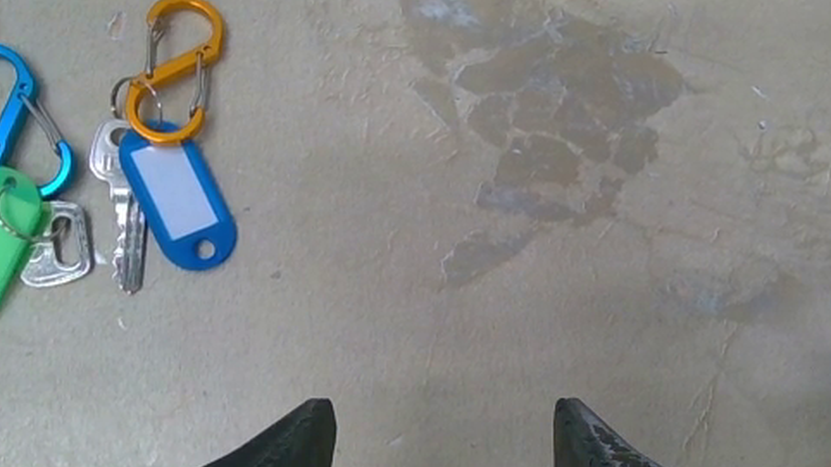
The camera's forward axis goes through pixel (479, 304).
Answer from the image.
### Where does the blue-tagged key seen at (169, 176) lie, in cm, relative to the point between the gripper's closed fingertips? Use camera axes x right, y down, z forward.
(-8.5, -6.3, 5.4)

